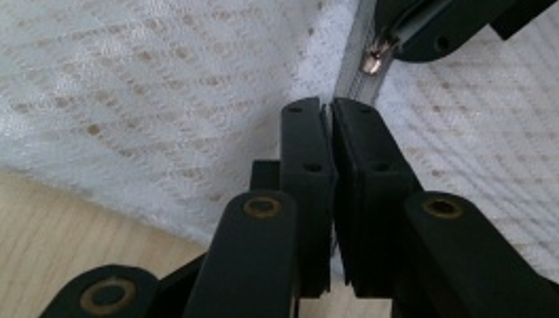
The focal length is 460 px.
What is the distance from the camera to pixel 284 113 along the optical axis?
0.082m

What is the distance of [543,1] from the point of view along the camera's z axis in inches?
3.35

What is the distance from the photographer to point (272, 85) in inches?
4.13

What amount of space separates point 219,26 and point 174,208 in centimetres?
4.0

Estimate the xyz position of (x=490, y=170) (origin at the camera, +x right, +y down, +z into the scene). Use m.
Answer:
(0.053, 0.003, 0.114)

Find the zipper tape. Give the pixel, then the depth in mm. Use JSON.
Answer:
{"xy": [354, 79], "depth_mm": 106}

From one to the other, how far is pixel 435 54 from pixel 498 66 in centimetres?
3.4

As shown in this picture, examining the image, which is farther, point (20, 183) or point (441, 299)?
point (20, 183)

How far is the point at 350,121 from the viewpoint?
7.8 centimetres

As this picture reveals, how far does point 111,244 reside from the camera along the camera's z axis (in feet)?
0.329

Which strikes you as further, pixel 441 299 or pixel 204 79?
pixel 204 79

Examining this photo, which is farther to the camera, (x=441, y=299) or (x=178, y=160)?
(x=178, y=160)

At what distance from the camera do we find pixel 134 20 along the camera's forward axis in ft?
0.309

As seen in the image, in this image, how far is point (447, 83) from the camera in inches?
4.46

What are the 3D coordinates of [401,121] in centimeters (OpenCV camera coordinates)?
(3.0, -0.9, 11.1)

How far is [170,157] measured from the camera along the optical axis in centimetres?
9.9

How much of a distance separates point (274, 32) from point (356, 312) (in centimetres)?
6.8
